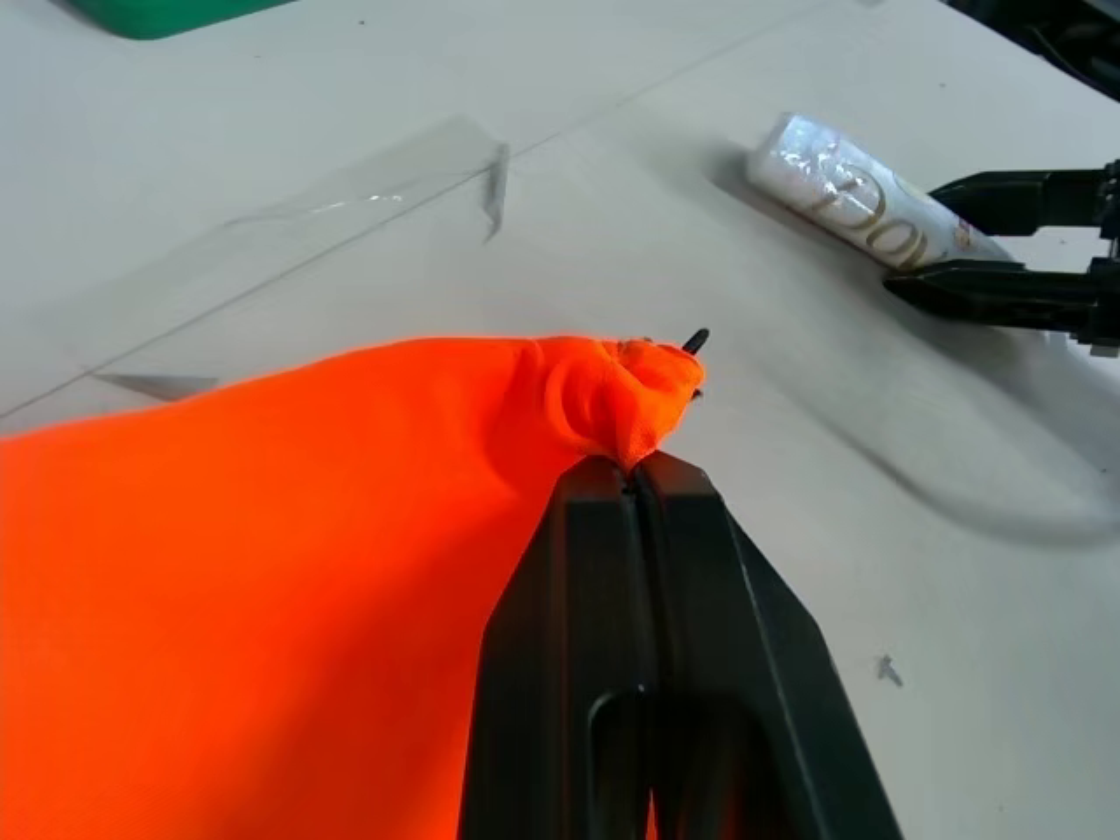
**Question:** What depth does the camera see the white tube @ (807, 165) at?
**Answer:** Roughly 291 millimeters from the viewpoint.

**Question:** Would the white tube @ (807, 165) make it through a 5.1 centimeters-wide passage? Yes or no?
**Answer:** yes

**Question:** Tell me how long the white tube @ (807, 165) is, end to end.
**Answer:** 95 millimeters or so.

